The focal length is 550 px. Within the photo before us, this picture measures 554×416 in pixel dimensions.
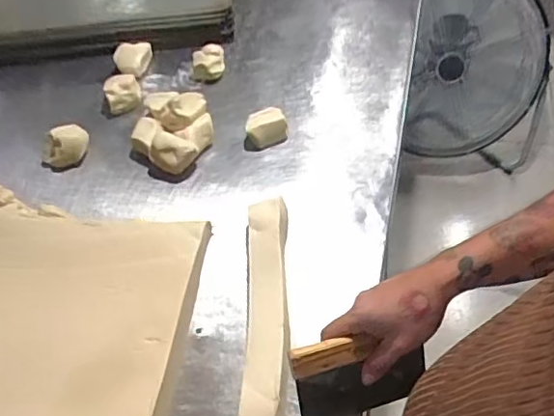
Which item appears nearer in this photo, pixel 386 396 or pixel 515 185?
pixel 386 396

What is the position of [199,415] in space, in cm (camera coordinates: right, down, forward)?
(-9.1, 24.6, 62.2)

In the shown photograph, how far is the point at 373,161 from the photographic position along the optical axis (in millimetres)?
829

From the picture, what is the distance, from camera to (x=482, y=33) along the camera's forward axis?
1.611 meters

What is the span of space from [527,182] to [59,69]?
4.782 feet

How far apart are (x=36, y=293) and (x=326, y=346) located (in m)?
0.405

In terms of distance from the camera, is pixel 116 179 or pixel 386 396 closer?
pixel 386 396

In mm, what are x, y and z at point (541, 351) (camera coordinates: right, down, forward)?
(165, 89, 327)

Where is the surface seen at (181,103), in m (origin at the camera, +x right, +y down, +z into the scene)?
(-0.140, -0.151, 0.852)

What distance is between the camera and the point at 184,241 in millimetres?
729

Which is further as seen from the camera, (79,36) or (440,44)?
(440,44)

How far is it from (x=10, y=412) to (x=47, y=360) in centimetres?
7.1

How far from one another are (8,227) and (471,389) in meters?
0.666

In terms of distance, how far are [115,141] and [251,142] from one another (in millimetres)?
208

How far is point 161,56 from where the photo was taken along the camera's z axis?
1.020 m

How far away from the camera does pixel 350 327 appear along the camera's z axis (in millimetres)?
544

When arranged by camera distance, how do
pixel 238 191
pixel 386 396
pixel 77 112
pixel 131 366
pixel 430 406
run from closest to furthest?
1. pixel 430 406
2. pixel 386 396
3. pixel 131 366
4. pixel 238 191
5. pixel 77 112

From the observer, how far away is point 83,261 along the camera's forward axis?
28.72 inches

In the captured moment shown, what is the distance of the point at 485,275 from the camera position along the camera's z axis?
20.08 inches

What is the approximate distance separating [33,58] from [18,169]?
301mm

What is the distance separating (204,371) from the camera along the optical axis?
658mm

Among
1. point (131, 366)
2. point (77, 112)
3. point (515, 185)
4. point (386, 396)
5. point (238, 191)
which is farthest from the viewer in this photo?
point (515, 185)

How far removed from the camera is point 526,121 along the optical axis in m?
1.710
